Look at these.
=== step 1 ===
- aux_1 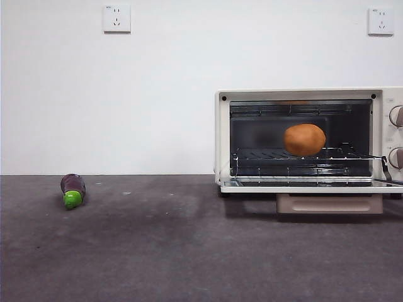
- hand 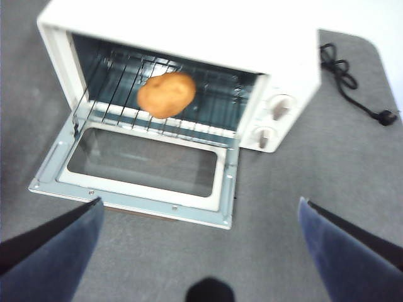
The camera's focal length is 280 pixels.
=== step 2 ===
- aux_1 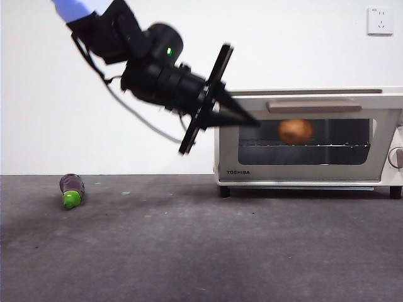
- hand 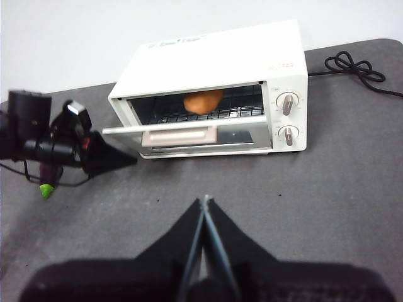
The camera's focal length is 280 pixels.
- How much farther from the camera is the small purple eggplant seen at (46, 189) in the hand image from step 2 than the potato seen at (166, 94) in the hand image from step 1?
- 9.9 in
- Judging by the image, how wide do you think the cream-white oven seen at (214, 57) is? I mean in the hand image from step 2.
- 13.9 in
